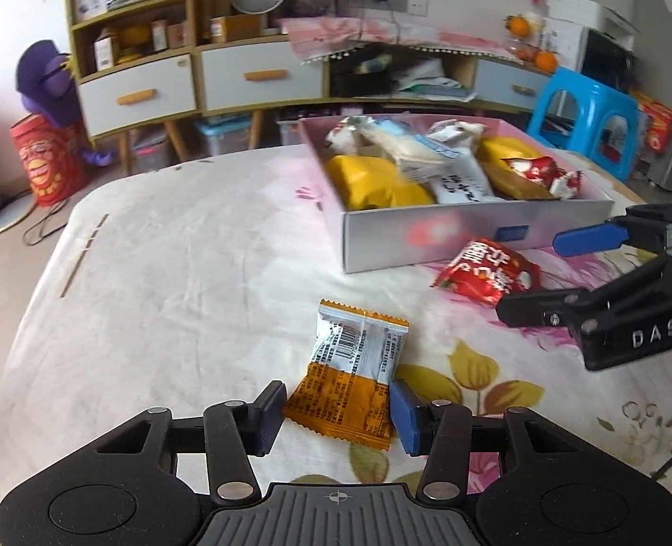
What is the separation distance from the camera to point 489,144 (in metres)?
0.323

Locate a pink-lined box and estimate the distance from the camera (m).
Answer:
(434,236), 0.222 m

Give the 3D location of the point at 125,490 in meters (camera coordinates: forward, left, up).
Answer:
(0.049, 0.041, -0.041)

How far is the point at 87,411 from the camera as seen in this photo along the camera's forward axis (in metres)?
0.146

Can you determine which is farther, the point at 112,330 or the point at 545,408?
the point at 112,330

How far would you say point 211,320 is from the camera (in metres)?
0.199

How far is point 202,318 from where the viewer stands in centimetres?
20.0

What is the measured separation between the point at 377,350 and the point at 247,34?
106.7 cm

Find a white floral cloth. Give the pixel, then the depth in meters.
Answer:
(175, 283), 0.221 meters

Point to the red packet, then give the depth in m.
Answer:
(488, 272), 0.195 m

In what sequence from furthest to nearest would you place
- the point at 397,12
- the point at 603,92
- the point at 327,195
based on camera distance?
the point at 397,12, the point at 603,92, the point at 327,195

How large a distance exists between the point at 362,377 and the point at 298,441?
1.64 inches

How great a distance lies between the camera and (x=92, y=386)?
6.23 inches

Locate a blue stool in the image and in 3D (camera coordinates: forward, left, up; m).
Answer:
(590, 114), at (0.841, -0.819, 0.542)

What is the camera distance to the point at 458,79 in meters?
1.127

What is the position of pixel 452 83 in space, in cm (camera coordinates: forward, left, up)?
(107.6, -40.7, 68.3)

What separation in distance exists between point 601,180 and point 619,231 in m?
0.353

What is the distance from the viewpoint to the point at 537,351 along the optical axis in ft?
0.601

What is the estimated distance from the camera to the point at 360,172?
242mm

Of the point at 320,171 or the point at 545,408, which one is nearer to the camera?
the point at 545,408

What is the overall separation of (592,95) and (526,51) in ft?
1.698
